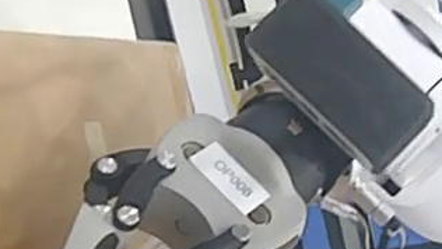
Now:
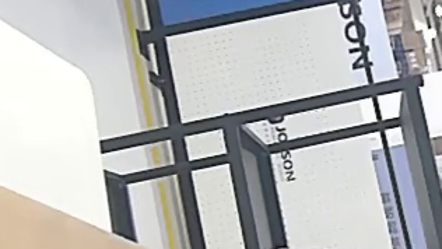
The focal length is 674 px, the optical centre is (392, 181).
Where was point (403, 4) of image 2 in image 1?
out of view
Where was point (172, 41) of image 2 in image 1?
out of view
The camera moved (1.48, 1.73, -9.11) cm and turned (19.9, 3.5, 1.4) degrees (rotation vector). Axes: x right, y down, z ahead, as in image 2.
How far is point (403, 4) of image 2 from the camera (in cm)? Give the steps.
Same point in image 1: out of view, so can't triangulate
Estimated depth ≈ 645.0 cm
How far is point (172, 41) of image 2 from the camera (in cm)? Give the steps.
Same point in image 1: out of view, so can't triangulate
Estimated depth ≈ 329.1 cm
